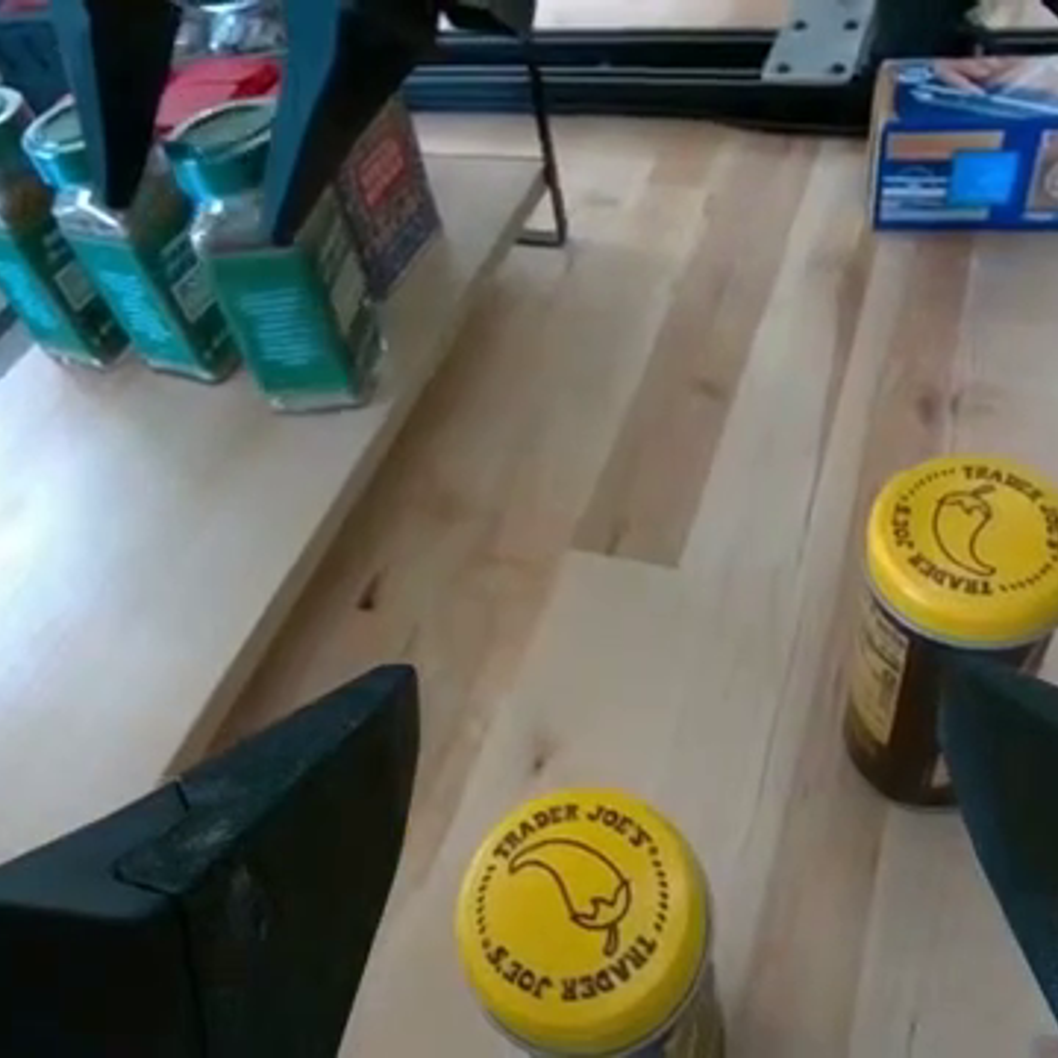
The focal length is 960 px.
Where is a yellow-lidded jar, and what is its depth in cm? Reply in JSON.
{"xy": [592, 912], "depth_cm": 17.6}
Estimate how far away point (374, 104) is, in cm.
29.1
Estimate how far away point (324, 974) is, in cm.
8.0
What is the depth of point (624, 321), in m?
0.47
